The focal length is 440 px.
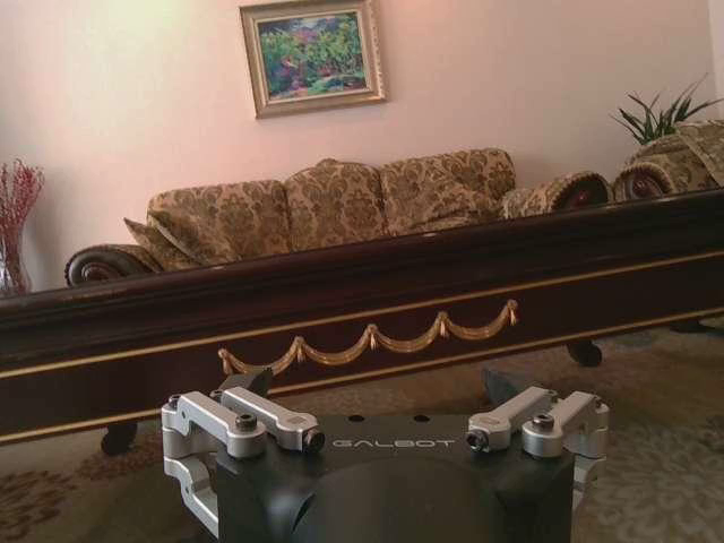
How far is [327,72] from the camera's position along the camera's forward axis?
2.541 m

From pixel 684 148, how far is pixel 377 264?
1514 millimetres

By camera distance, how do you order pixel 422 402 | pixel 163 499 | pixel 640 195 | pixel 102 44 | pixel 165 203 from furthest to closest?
pixel 102 44 > pixel 165 203 > pixel 640 195 > pixel 422 402 > pixel 163 499

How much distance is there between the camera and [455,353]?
0.638 meters

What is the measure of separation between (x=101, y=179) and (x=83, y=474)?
184.9 cm

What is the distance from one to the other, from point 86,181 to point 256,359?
7.882 ft

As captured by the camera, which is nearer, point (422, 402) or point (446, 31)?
point (422, 402)

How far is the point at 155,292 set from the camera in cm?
57.4

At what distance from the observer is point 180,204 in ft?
7.232

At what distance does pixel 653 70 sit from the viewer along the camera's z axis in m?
2.694

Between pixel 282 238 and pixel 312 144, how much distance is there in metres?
0.659

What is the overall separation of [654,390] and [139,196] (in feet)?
8.317

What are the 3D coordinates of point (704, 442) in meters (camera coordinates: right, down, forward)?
(0.681, 0.328, 0.856)

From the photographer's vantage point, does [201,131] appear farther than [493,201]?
Yes

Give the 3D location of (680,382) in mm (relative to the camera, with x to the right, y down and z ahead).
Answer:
(847, 281, 1142)

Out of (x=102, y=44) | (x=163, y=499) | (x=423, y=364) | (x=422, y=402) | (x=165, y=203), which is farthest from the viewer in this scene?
(x=102, y=44)

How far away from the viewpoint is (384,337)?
625 millimetres

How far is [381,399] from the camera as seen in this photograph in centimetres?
134.6

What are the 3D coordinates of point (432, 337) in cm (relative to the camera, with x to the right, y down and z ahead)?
(10.9, 8.9, 63.1)

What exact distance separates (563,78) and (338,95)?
4.502ft

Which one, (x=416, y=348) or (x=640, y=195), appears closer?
(x=416, y=348)

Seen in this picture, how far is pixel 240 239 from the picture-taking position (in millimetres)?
2212

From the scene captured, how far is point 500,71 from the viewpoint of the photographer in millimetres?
2623
